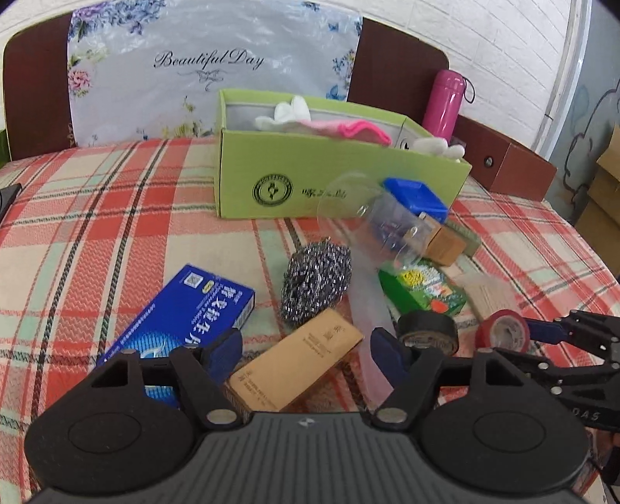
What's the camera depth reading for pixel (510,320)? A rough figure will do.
Approximately 0.18 m
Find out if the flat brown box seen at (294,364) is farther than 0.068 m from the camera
Yes
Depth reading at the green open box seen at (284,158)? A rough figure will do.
Approximately 0.23 m
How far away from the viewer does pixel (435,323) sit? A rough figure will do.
Approximately 0.18 m
